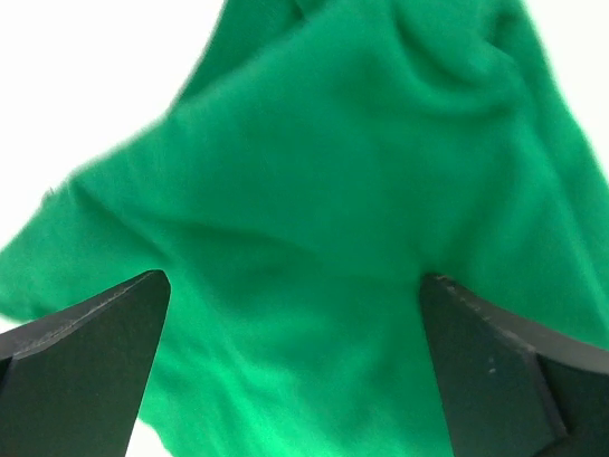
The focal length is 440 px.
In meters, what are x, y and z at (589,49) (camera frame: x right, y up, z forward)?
(0.085, 0.053, 0.128)

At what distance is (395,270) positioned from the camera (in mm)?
139

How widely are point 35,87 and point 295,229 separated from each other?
133 mm

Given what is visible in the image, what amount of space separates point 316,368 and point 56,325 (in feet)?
0.284

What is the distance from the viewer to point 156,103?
0.563 feet

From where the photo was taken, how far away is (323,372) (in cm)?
15.3

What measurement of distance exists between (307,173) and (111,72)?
0.098 metres

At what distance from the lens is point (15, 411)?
74 millimetres

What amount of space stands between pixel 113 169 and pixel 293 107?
0.229ft

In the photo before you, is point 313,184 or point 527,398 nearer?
point 527,398

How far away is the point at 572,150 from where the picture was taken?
0.392 ft

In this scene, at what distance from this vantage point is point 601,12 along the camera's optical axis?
0.124 meters

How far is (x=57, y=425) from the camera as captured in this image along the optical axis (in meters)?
0.087

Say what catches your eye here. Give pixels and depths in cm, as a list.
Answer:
- t-shirt (335, 181): 13.1 cm

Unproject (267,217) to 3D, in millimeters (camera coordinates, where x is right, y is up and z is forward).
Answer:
(-12, 4, 140)

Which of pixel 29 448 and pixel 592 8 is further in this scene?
pixel 592 8

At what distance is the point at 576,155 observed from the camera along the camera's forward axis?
119mm

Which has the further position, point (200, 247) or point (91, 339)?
point (200, 247)
